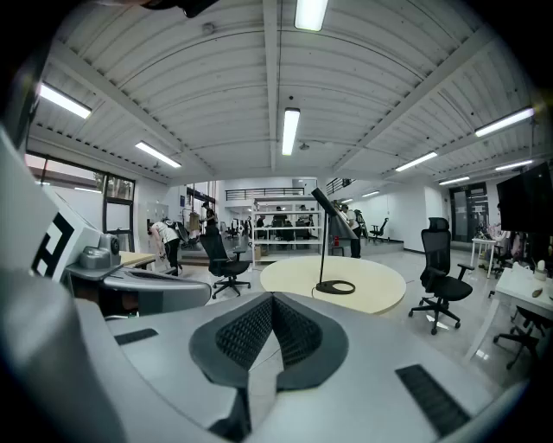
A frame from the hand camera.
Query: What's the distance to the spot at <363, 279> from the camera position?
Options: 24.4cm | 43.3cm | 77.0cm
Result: 77.0cm
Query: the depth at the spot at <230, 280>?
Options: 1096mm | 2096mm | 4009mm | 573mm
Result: 2096mm
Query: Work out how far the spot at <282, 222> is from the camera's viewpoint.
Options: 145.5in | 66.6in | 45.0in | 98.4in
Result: 145.5in
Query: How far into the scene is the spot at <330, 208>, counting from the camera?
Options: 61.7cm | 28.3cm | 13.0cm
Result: 61.7cm
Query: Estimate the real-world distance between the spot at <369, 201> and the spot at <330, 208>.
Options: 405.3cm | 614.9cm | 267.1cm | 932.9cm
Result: 614.9cm
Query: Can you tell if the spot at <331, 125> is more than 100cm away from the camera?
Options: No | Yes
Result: Yes
